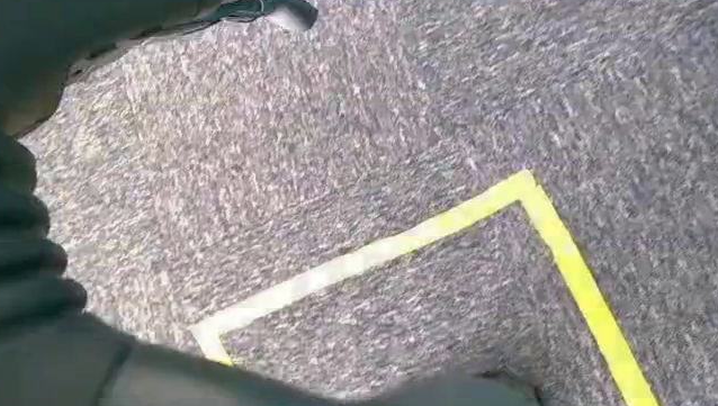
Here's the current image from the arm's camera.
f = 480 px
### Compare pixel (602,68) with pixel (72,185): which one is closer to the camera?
pixel (602,68)

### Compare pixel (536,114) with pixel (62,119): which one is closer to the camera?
pixel (536,114)

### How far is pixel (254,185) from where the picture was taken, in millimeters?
573 mm

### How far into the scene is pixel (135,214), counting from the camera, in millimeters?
599 mm

